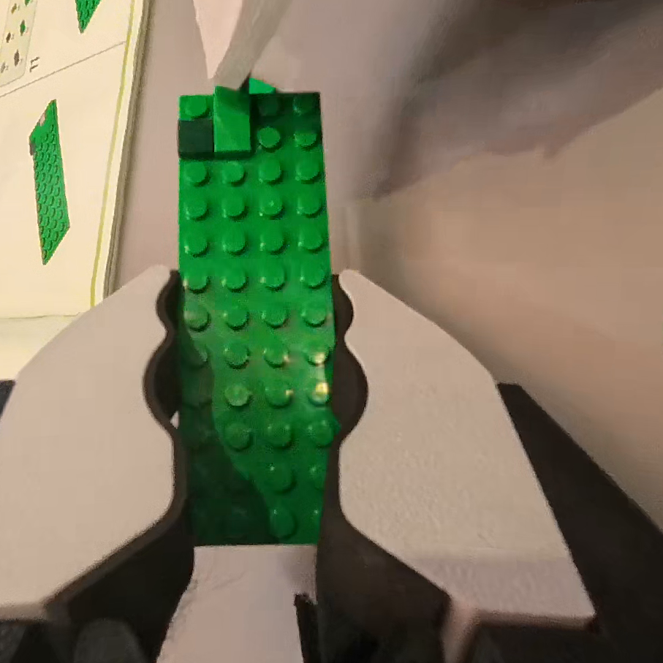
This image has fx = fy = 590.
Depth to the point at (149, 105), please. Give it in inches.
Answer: 7.7 in.
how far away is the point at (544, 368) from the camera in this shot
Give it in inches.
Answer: 4.9 in.
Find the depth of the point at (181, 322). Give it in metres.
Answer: 0.118 m.
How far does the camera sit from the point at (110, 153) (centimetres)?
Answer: 19.7 cm.
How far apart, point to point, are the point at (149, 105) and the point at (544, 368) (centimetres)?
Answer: 15.5 cm.
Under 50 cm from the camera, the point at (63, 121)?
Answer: Yes.
